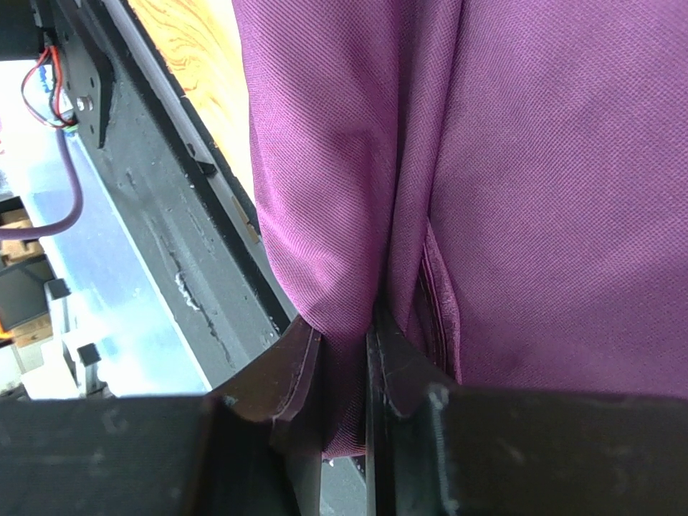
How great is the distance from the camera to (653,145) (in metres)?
0.081

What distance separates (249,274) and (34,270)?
3711 mm

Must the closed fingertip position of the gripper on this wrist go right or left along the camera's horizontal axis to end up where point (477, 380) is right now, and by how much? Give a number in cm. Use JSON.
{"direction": "right", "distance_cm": 3.8}

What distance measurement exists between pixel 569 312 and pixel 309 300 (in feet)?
0.195

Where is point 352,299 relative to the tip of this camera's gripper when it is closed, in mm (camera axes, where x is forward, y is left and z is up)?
(-39, -2, 7)

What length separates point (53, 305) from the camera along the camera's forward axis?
70.3 centimetres

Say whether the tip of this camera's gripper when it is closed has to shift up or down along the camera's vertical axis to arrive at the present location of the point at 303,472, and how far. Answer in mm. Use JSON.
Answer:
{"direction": "down", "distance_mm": 19}

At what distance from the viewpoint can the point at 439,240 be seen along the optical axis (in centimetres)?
12.3

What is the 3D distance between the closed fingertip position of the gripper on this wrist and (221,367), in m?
0.159

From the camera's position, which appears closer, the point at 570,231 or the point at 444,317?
the point at 570,231

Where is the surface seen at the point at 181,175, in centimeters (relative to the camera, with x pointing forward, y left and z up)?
(24.5, 8.6, 4.4)

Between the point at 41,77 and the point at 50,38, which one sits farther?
the point at 41,77

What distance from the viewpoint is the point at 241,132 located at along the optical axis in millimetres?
189

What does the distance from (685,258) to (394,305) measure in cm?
6.5

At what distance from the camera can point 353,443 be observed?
123 millimetres

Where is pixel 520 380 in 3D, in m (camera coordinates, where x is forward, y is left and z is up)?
(0.119, -0.046, -0.032)

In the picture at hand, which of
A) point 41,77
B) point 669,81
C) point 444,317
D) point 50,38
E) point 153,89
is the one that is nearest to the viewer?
point 669,81

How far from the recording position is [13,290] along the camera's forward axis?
123.92 inches

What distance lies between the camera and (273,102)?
0.099 metres

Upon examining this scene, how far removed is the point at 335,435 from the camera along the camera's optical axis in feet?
0.389

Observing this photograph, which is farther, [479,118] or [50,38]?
[50,38]

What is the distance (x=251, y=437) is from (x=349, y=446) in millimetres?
86

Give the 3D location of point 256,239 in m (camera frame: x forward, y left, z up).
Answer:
(0.239, 0.045, 0.010)

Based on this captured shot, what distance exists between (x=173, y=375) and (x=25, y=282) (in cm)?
351.2

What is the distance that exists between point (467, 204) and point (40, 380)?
101.3cm

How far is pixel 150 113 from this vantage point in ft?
0.831

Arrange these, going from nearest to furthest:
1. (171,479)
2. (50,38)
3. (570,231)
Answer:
(171,479)
(570,231)
(50,38)
